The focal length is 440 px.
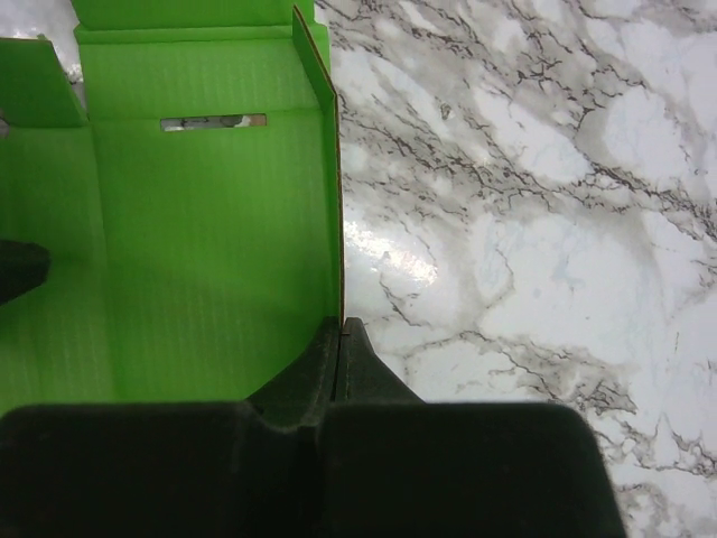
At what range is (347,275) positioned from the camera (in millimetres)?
183

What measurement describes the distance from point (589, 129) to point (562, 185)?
31mm

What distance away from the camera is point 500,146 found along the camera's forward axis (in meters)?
0.20

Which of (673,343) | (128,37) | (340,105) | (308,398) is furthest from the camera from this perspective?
(673,343)

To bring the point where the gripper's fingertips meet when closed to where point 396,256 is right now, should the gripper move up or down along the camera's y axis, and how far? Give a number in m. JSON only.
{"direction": "up", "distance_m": 0.026}

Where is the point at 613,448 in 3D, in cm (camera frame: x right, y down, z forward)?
(14.7, 10.4, 25.4)

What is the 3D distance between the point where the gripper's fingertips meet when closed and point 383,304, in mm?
45

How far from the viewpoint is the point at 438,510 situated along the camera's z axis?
0.098 ft

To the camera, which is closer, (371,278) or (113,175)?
(113,175)

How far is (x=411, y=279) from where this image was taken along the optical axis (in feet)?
0.64

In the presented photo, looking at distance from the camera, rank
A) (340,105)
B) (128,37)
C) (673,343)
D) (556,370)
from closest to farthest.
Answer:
(128,37), (340,105), (556,370), (673,343)

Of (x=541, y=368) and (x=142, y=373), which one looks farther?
(x=541, y=368)

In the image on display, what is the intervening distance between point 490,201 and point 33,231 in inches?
7.03

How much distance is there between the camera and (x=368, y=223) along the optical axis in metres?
0.18

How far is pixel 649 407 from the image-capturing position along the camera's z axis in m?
0.26

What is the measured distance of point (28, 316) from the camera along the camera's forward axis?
0.485 feet

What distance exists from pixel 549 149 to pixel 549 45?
0.154 feet

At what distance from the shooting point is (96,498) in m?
0.03

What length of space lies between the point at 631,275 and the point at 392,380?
0.676 ft

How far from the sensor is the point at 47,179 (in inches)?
5.64

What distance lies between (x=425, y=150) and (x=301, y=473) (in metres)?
0.16

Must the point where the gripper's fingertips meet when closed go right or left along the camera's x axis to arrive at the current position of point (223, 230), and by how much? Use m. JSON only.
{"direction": "left", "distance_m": 0.043}

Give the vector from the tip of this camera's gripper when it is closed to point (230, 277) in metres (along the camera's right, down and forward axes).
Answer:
(-0.041, -0.017, 0.008)

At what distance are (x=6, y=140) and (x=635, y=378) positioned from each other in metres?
0.31

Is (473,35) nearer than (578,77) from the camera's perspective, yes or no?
Yes

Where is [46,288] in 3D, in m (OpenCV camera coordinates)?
(-0.107, 0.006, 0.148)

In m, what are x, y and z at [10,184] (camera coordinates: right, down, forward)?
(-0.114, -0.028, 0.141)
